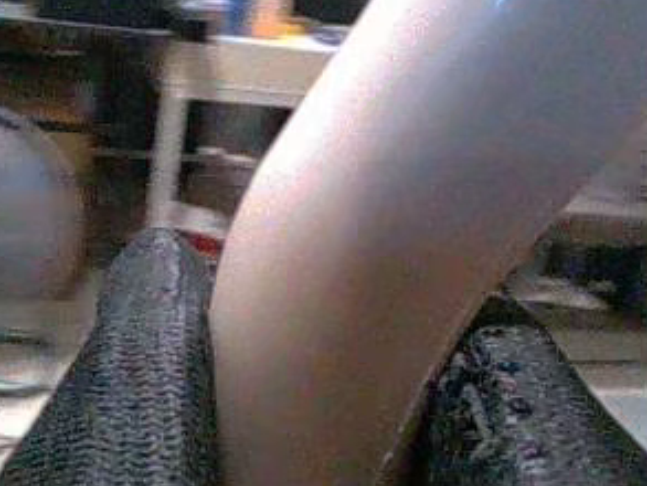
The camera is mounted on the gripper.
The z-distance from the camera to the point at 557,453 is 65mm.
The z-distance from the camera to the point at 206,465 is 62mm.
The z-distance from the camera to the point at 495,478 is 65mm.
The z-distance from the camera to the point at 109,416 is 62mm.
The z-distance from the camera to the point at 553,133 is 68mm.
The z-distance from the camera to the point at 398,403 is 71mm.
